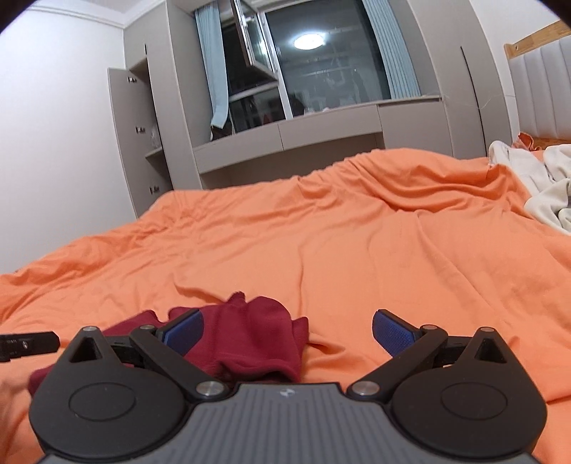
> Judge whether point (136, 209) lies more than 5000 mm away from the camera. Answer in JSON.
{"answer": false}
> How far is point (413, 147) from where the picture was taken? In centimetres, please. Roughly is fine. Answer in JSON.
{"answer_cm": 149}
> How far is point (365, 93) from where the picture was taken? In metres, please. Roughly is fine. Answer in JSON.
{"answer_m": 2.16}
